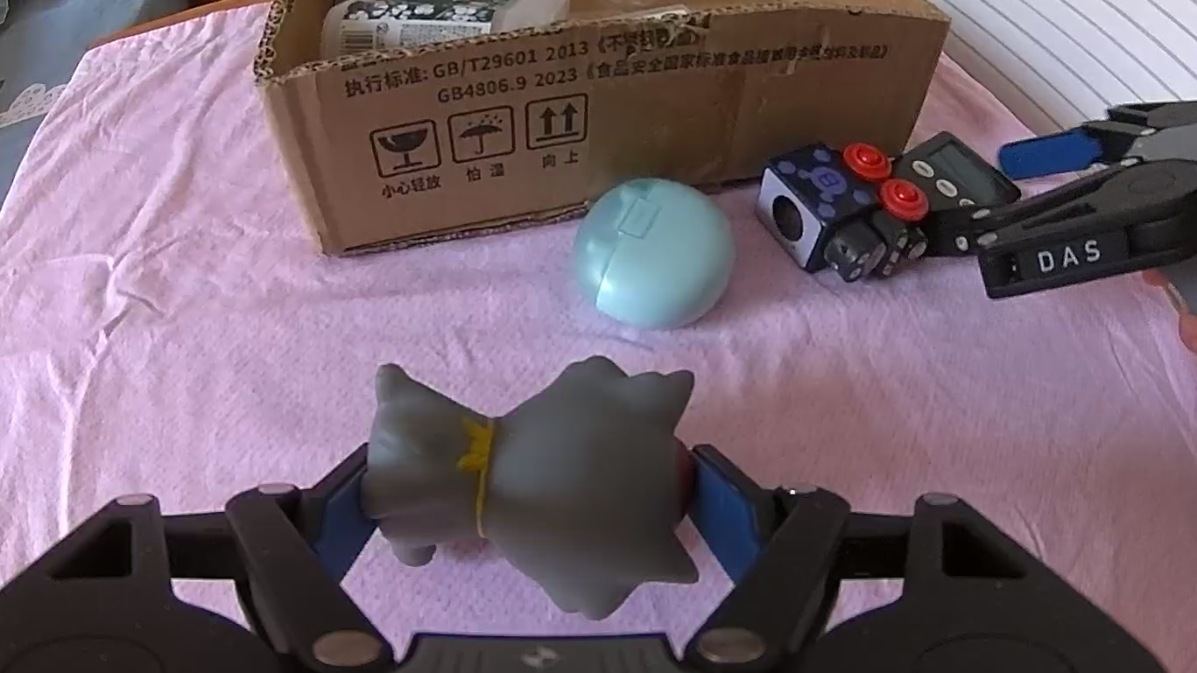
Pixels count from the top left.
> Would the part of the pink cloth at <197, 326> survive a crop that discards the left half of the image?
No.
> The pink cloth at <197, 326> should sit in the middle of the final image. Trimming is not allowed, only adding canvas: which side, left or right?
Left.
